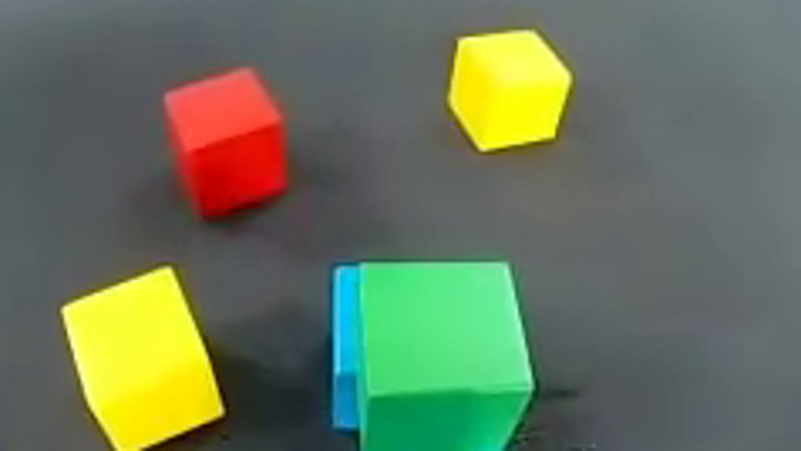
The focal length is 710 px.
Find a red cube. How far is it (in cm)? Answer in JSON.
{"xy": [227, 119], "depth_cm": 19.6}
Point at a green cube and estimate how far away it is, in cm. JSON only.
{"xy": [442, 385], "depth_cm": 12.5}
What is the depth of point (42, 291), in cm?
18.5
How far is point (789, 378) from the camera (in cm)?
21.3
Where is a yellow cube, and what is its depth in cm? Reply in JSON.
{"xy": [143, 361], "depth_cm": 14.8}
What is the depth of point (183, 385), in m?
0.15
